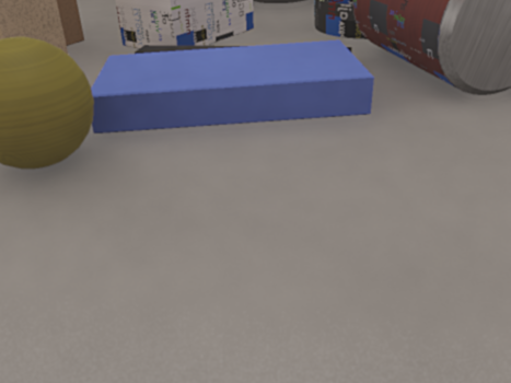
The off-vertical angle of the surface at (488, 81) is 0 deg.
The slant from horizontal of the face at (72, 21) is 90 deg.
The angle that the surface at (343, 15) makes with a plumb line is 2 deg.
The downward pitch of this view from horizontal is 31 deg.
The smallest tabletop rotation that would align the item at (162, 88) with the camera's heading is 86 deg.
